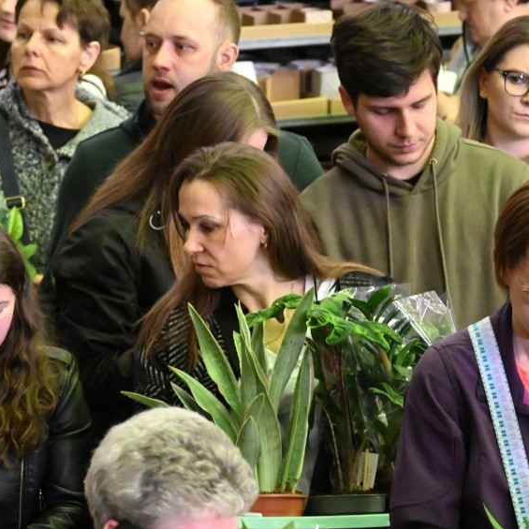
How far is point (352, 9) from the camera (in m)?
11.258
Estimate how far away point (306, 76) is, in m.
11.094
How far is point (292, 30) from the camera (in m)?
11.102
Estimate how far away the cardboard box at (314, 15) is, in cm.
1120.3
